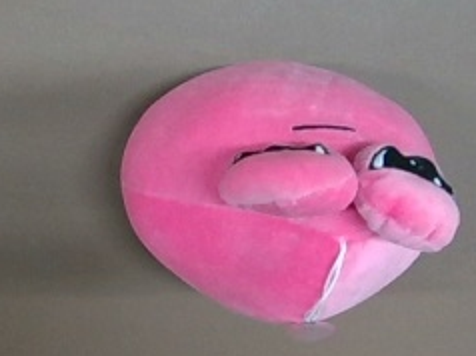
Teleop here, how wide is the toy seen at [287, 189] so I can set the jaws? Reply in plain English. I'd estimate 15.7 cm.
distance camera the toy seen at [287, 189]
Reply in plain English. That's 33.1 cm.
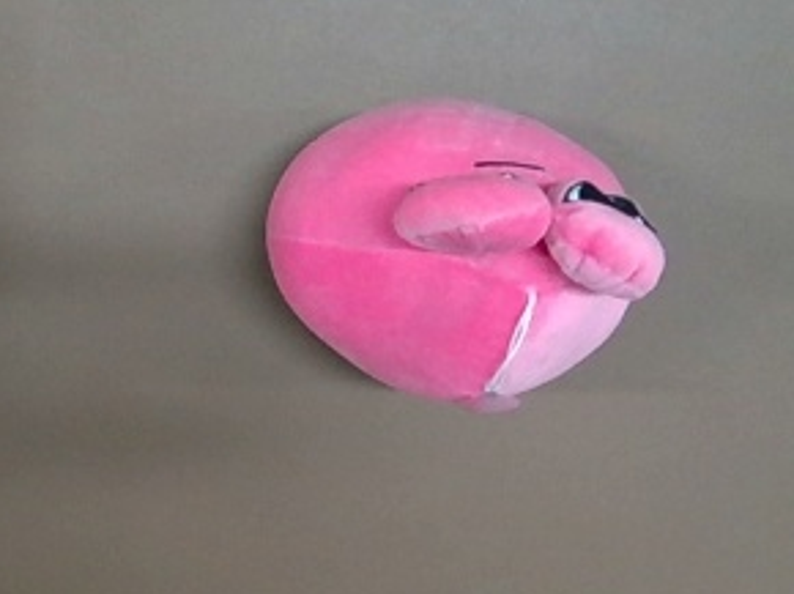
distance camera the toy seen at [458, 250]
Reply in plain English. That's 44.2 cm.
